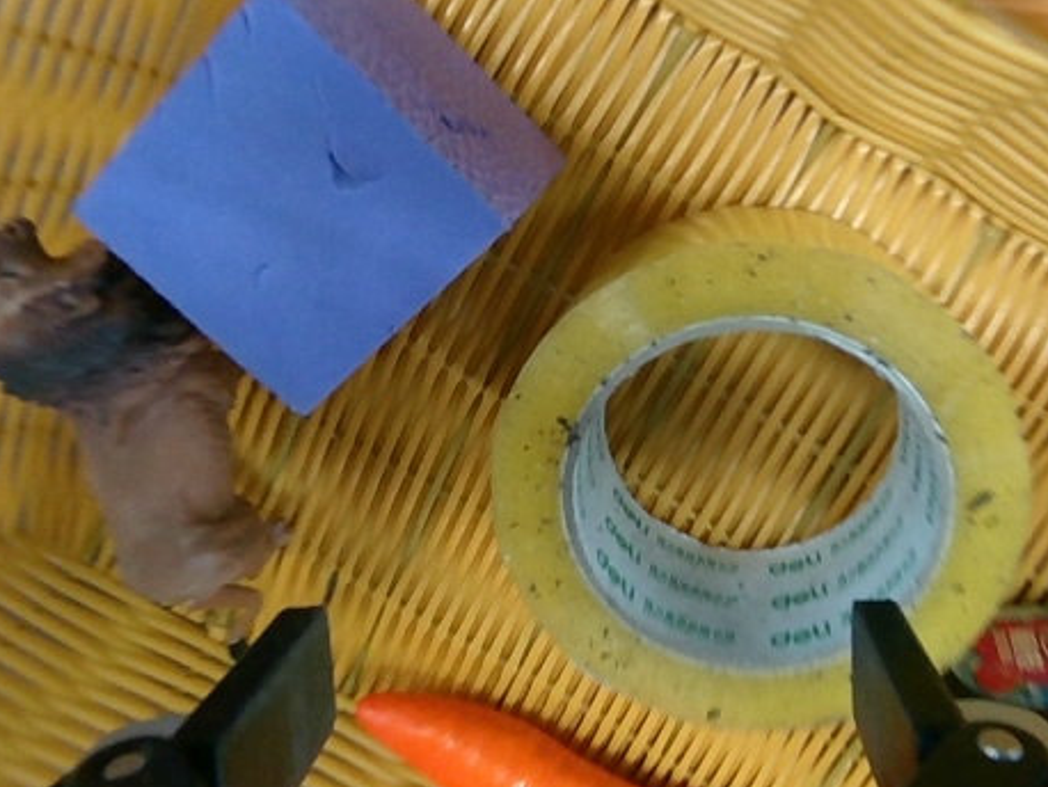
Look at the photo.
Query: Which side edge, right or left, could the tape reach with the shorter sideways trip?
a. right b. left
Result: a
Query: If the items were numbered upward starting from the bottom of the picture, which of the purple cube seen at (335, 163) or the tape gets the larger number?
a. the tape b. the purple cube
Result: b
Query: Using column numbers that increase to the right, is the column of the tape the bigger number compared with the purple cube seen at (335, 163)?
a. yes b. no
Result: a
Query: Reading the picture downward from its upper edge, which comes last, the purple cube seen at (335, 163) or the tape?
a. the purple cube b. the tape
Result: b
